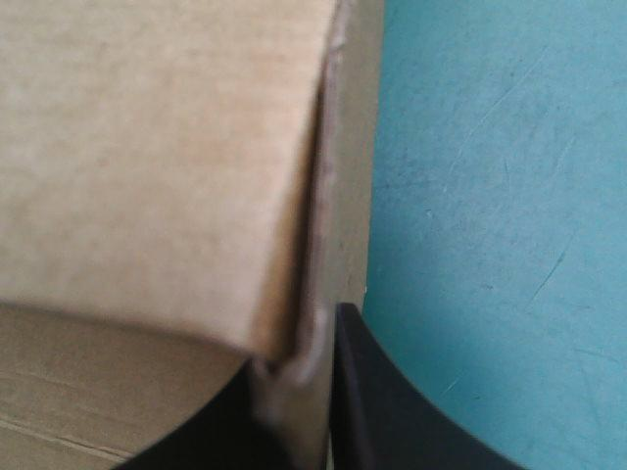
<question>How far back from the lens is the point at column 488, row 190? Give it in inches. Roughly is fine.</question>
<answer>~10 inches.</answer>
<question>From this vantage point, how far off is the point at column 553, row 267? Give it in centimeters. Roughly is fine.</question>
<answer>~24 centimeters.</answer>
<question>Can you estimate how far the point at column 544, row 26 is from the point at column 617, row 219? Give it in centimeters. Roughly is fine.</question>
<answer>~11 centimeters.</answer>
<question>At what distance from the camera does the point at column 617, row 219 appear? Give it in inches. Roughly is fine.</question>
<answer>~9 inches.</answer>
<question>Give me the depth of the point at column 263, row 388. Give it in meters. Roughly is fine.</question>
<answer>~0.08 meters.</answer>
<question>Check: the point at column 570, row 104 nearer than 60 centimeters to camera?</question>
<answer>Yes.</answer>
